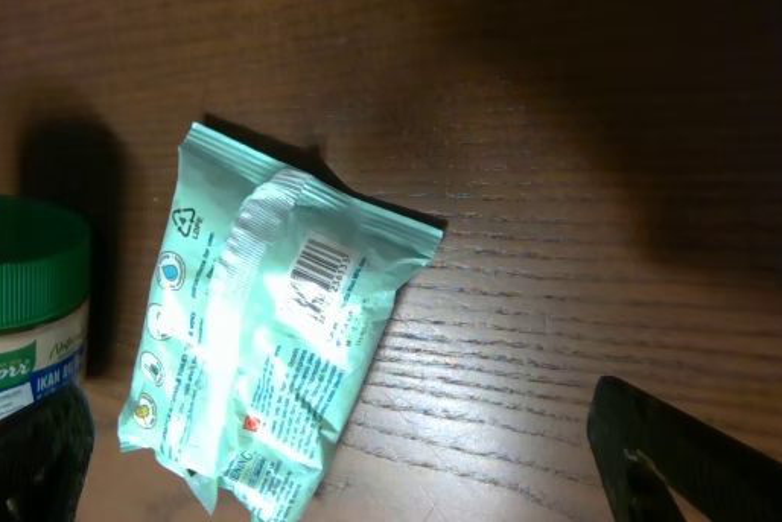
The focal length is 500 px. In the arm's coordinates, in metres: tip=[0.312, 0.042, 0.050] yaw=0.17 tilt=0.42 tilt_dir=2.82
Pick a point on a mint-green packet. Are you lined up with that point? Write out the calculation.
Mint-green packet: pixel (286, 262)
Going straight down, the gripper lands at: (408, 315)
Offset right in the picture: about -0.032 m
Offset up in the picture: about 0.018 m
Picture right, in the arm's axes = (cos(yaw), sin(yaw)) = (cos(0.17), sin(0.17)) = (0.986, 0.169)
Picture up, in the arm's axes = (-sin(yaw), cos(yaw)) = (-0.169, 0.986)
Move = offset right * picture right + offset up * picture up = -0.032 * (0.986, 0.169) + 0.018 * (-0.169, 0.986) = (-0.035, 0.012) m
New position = tip + move = (0.312, 0.042) + (-0.035, 0.012) = (0.277, 0.054) m
Distance to move = sqrt((-0.035)^2 + 0.012^2) = 0.037 m
Lined up (within 0.02 m)? 0.037 >= 0.02, so no
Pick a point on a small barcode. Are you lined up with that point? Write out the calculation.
Small barcode: pixel (321, 268)
Going straight down, the gripper lands at: (408, 315)
Offset right in the picture: about -0.021 m
Offset up in the picture: about 0.017 m
Picture right, in the arm's axes = (cos(yaw), sin(yaw)) = (cos(0.17), sin(0.17)) = (0.986, 0.169)
Picture up, in the arm's axes = (-sin(yaw), cos(yaw)) = (-0.169, 0.986)
Move = offset right * picture right + offset up * picture up = -0.021 * (0.986, 0.169) + 0.017 * (-0.169, 0.986) = (-0.024, 0.013) m
New position = tip + move = (0.312, 0.042) + (-0.024, 0.013) = (0.288, 0.055) m
Distance to move = sqrt((-0.024)^2 + 0.013^2) = 0.027 m
Lined up (within 0.02 m)? 0.027 >= 0.02, so no
